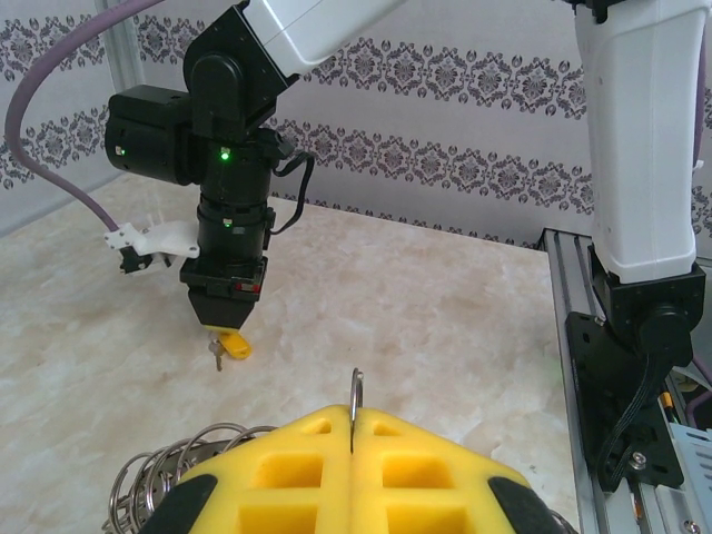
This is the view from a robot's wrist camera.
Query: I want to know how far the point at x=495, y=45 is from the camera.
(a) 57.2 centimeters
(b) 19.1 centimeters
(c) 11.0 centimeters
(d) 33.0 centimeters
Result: a
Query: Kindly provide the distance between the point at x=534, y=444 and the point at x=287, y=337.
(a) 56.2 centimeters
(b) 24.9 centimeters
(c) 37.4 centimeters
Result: b
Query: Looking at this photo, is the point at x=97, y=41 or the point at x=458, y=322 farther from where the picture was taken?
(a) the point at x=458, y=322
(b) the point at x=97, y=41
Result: b
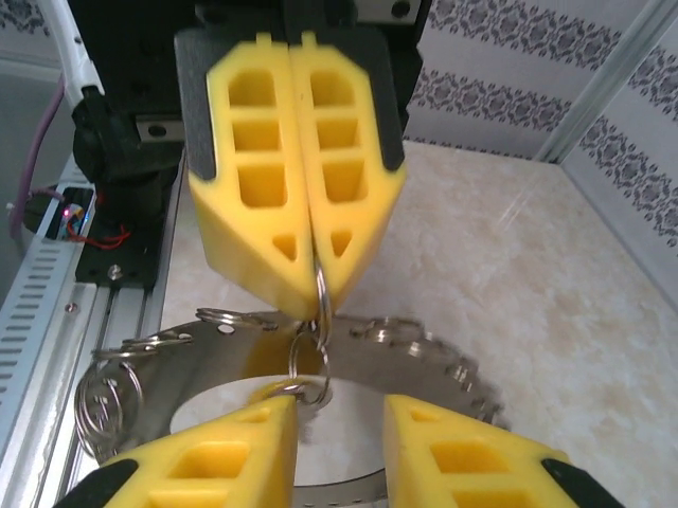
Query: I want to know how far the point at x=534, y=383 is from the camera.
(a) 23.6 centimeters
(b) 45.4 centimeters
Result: b
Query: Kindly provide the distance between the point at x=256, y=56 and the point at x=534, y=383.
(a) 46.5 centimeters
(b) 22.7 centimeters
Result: a
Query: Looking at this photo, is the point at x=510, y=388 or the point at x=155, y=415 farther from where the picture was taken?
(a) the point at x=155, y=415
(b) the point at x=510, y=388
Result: b
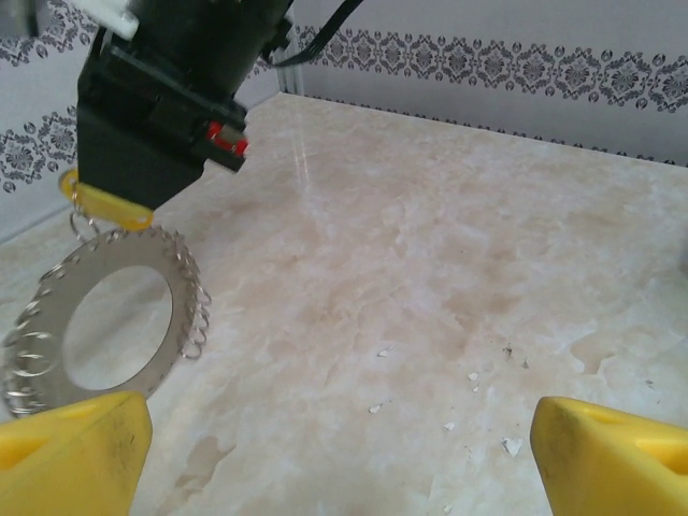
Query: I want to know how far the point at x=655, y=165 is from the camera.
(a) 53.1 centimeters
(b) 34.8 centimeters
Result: a
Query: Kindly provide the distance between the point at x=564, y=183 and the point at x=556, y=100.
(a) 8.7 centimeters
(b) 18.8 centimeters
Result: b
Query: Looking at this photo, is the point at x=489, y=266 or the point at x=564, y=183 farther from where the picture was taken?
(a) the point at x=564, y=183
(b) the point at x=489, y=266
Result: a
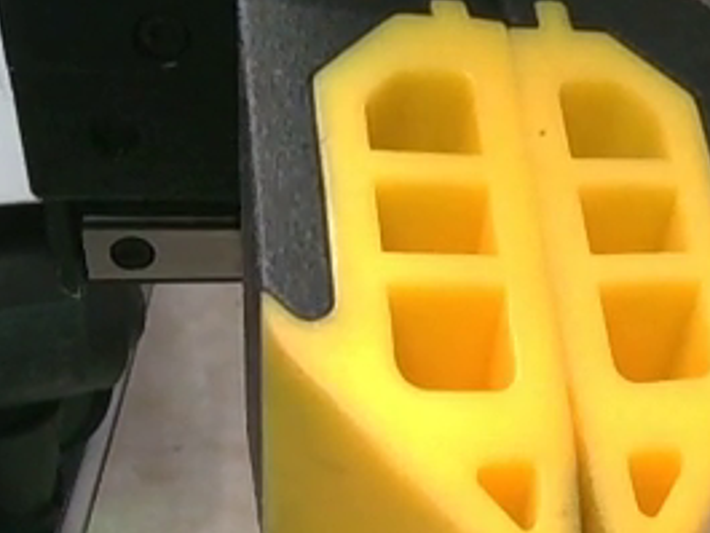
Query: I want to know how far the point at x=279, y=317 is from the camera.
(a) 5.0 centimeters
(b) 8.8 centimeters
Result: b
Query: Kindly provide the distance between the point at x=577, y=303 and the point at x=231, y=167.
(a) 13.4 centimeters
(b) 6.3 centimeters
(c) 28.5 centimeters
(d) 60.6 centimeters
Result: b
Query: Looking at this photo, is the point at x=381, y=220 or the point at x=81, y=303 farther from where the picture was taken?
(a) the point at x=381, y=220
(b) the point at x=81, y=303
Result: b
